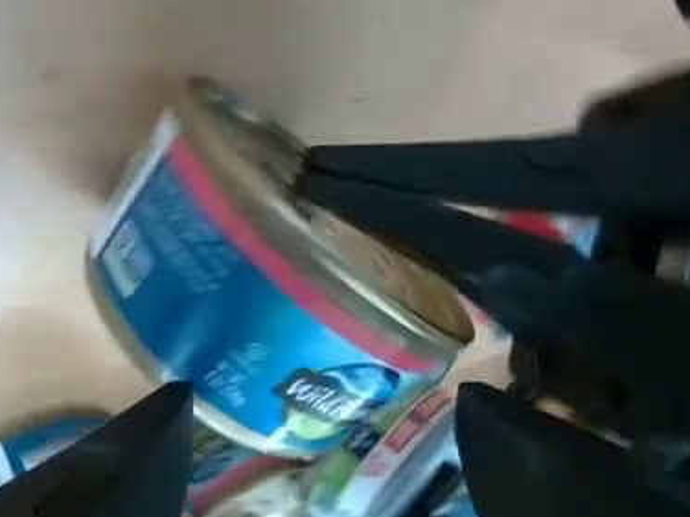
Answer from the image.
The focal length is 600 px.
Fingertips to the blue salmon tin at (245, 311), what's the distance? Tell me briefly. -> The distance separating the blue salmon tin at (245, 311) from the fingertips is 22 mm.
